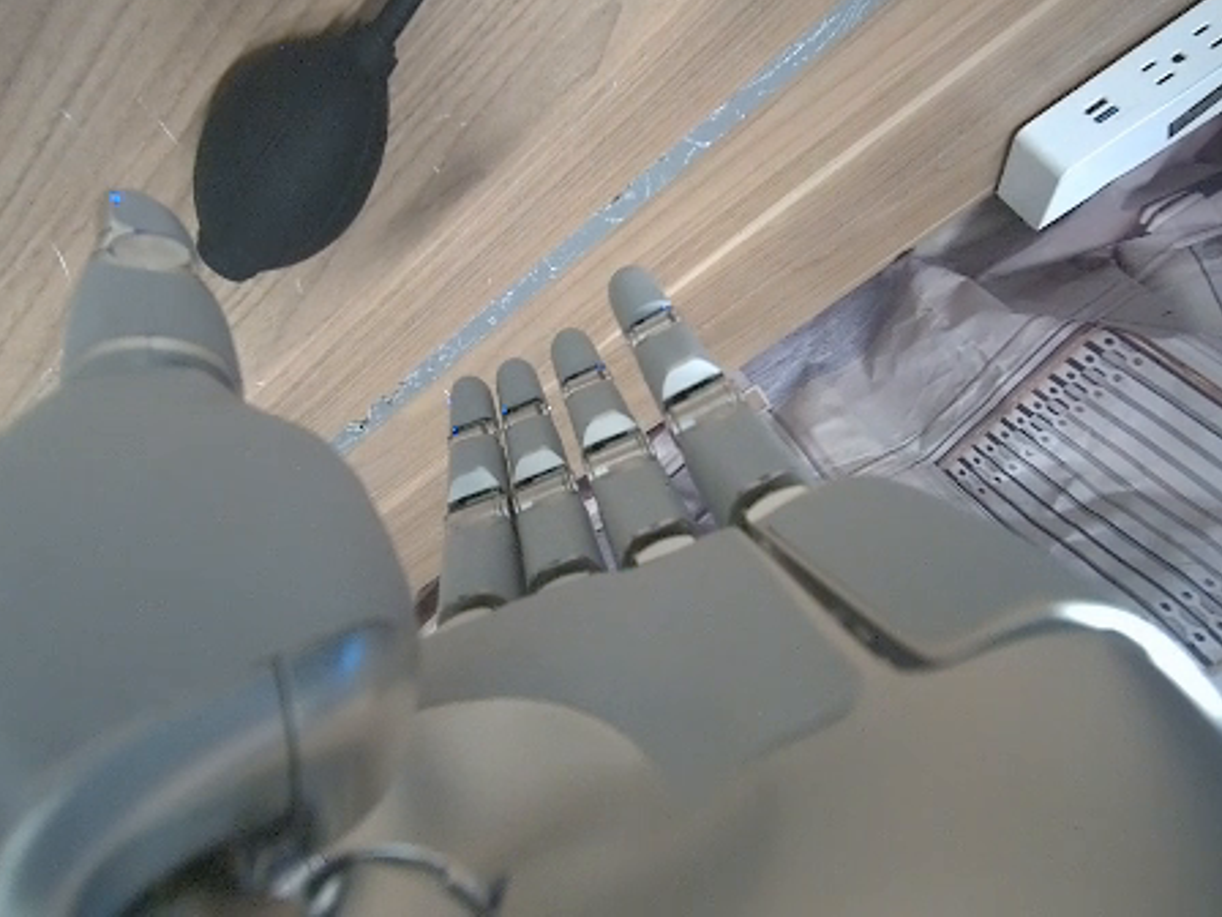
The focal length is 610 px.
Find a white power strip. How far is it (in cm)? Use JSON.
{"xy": [1185, 75], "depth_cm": 38.4}
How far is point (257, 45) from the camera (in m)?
0.20
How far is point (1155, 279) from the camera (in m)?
0.44
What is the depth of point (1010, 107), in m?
0.40
